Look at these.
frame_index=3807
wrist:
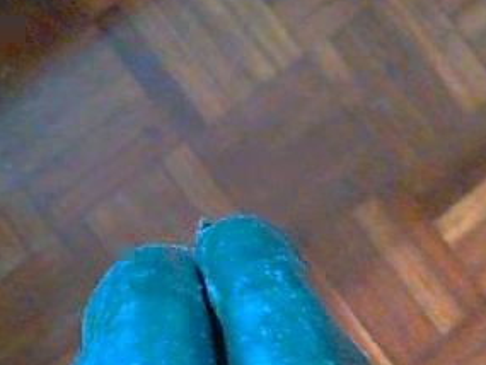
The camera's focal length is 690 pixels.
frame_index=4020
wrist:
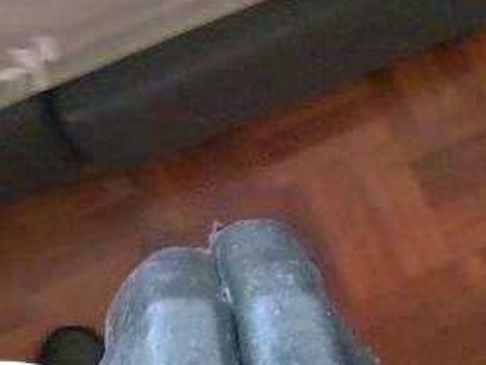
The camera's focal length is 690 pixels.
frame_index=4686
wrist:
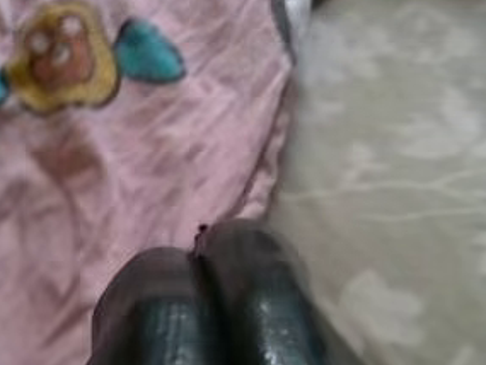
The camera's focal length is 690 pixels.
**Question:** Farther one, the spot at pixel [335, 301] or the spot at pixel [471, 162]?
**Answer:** The spot at pixel [471, 162].

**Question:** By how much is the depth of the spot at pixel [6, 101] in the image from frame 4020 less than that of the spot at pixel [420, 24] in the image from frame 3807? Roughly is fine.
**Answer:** 11 inches.

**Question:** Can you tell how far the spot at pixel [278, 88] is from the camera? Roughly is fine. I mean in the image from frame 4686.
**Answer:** 14 inches.

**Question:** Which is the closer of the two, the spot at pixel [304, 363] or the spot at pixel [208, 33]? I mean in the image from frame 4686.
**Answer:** The spot at pixel [304, 363].

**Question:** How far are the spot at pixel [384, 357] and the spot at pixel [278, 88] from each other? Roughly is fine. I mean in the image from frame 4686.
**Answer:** 6 inches.

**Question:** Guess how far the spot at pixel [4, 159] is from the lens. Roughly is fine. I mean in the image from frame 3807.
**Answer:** 24 inches.

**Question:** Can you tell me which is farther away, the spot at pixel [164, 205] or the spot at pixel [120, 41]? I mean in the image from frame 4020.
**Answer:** The spot at pixel [164, 205].

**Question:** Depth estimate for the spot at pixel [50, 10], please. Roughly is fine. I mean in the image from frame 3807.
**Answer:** 25 inches.

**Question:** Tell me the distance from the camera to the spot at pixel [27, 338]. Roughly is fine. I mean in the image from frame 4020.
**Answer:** 26 inches.

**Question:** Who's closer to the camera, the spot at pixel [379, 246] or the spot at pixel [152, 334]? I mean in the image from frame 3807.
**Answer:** The spot at pixel [152, 334].

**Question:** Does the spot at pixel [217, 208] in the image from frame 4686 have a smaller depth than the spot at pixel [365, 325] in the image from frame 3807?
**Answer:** Yep.

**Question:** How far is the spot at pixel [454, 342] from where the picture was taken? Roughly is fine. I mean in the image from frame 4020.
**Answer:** 27 inches.

